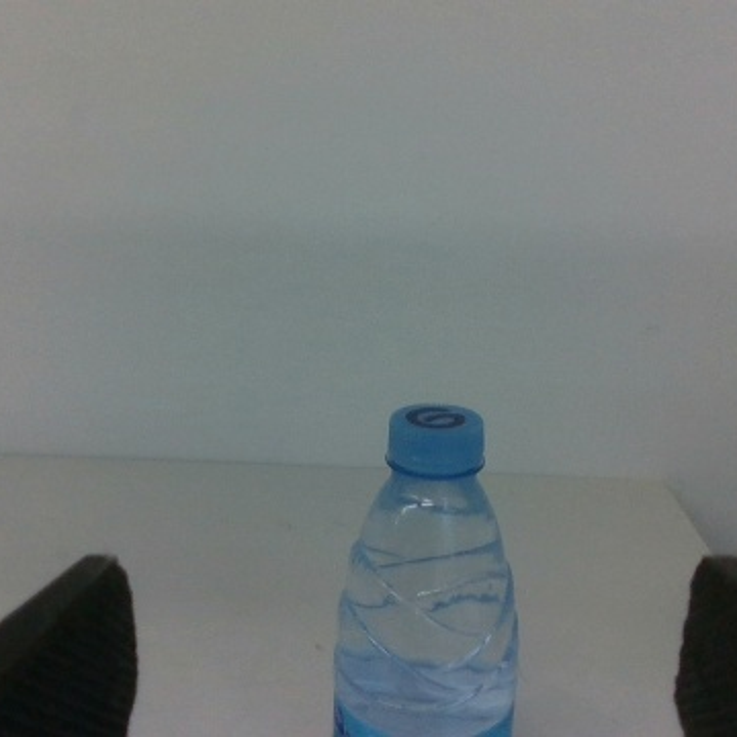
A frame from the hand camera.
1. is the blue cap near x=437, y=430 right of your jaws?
Yes.
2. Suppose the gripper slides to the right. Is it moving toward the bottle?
Yes.
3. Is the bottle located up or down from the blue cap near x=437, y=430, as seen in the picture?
down
